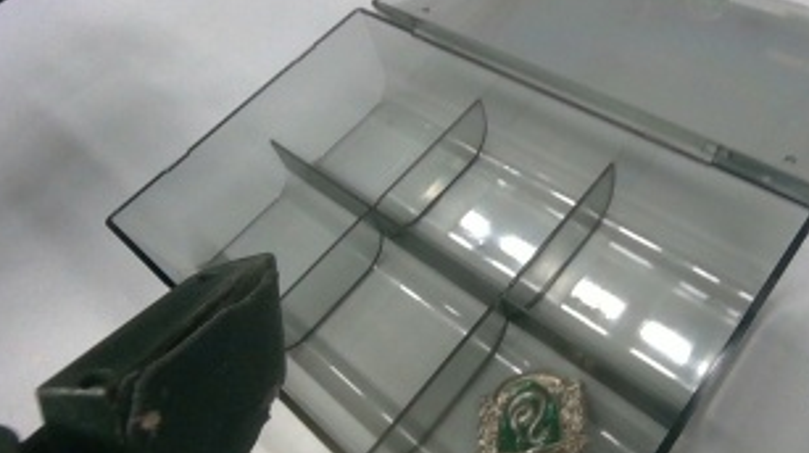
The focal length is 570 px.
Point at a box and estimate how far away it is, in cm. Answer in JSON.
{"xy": [528, 172], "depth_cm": 22.3}
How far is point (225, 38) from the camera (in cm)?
30.7
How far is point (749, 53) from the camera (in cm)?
23.6
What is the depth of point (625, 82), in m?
0.240
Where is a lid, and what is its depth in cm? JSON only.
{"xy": [749, 80], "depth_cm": 22.9}
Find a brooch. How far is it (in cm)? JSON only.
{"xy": [533, 412], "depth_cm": 16.7}
